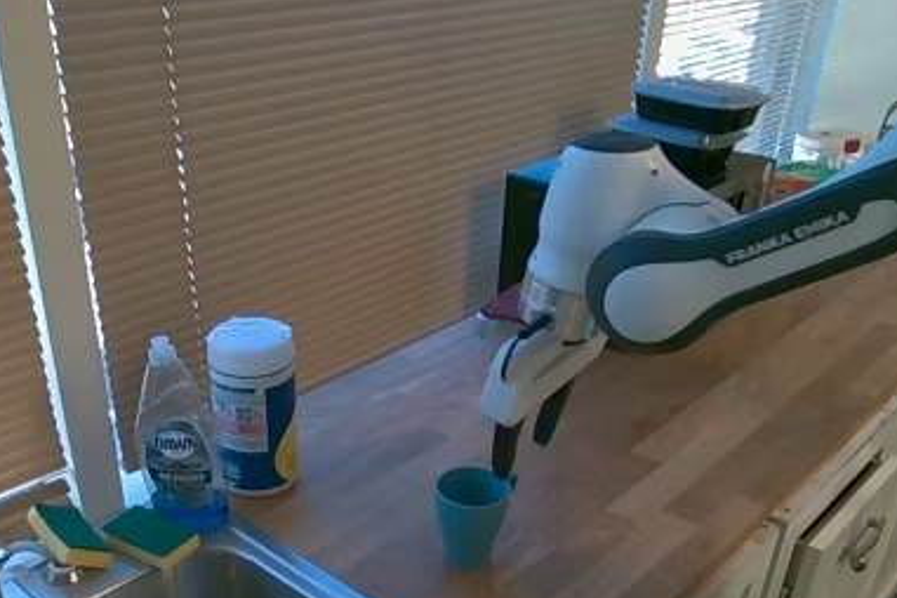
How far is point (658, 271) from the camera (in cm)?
71.3
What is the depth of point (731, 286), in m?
0.698
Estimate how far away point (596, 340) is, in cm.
97.2
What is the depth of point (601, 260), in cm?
74.9
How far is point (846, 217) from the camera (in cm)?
64.7
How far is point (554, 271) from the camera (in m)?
0.847
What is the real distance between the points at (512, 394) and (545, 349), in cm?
5.2
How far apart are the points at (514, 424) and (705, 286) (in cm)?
26.1
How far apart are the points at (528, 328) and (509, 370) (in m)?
0.042
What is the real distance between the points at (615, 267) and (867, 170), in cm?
17.6
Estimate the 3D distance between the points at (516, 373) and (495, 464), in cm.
15.1
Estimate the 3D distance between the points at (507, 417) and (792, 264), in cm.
28.1
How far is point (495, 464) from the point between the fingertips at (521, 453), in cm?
5.1
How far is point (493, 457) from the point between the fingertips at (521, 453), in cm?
5.4
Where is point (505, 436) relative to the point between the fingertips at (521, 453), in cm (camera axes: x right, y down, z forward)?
-3.1, -1.8, -7.0
